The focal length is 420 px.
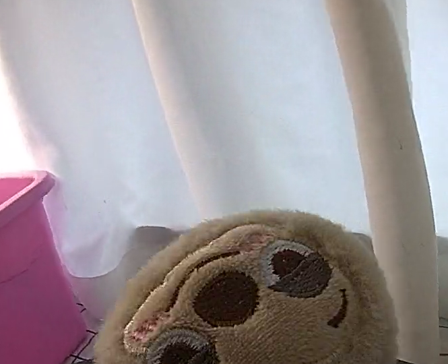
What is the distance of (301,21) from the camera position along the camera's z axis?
0.307 metres

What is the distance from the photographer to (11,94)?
0.356 metres

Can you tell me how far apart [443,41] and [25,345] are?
1.508ft

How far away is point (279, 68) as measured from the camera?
0.328 m

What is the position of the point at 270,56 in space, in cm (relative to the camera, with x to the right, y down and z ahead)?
(3.6, -10.1, 32.5)

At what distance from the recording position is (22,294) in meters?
0.350

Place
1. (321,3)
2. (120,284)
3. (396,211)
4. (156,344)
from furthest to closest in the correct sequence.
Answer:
(120,284)
(321,3)
(396,211)
(156,344)

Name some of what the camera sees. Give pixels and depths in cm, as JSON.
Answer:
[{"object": "round plush sloth-face charm", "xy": [248, 357], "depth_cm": 7.8}]

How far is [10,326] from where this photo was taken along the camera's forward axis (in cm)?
33.5

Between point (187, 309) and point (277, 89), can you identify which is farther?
point (277, 89)

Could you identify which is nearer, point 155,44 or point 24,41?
point 155,44

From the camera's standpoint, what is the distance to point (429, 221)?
24.0cm

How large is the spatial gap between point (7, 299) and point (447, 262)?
39.9 cm

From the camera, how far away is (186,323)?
3.31 inches

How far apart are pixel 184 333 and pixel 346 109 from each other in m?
0.274

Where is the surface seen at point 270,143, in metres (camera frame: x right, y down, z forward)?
(0.038, -0.032, 0.343)

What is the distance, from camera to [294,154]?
350mm

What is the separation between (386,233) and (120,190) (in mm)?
291
